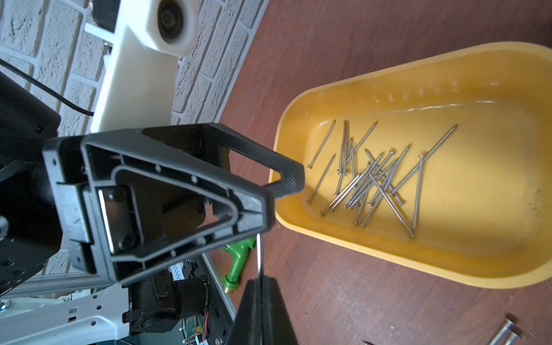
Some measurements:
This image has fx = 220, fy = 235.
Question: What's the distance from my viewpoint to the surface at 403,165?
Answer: Around 24.8 cm

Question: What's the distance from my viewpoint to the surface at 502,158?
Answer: Around 20.1 cm

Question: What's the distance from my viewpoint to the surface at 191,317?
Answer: Around 43.5 cm

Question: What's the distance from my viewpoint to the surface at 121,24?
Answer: Around 10.0 cm

